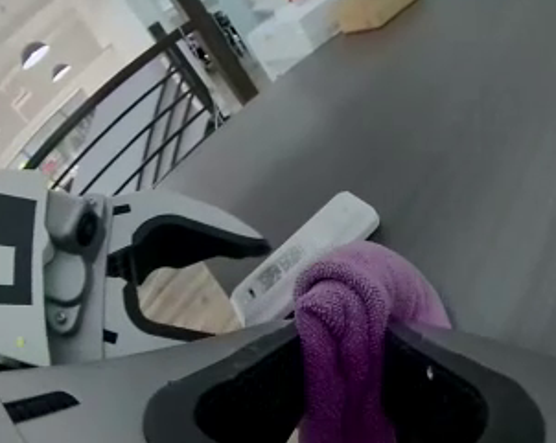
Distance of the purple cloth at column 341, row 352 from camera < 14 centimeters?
Yes
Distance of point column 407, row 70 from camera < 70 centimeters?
Yes
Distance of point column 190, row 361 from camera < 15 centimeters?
Yes
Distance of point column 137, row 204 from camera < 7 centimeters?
No
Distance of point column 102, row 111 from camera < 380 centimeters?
Yes
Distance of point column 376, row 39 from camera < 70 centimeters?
Yes
